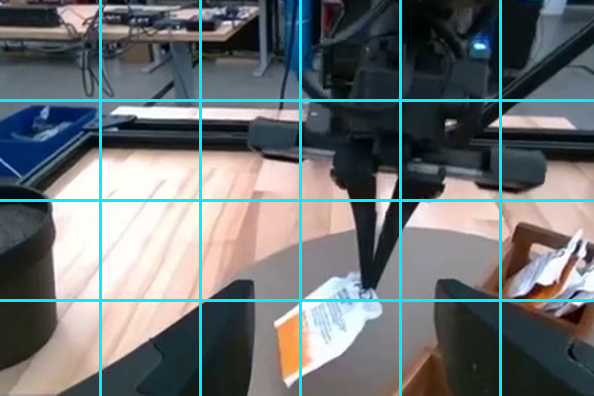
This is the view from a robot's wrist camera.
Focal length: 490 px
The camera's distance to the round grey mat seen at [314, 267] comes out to 447 mm.
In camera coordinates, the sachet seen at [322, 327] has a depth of 319 mm.
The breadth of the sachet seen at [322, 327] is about 75 mm.
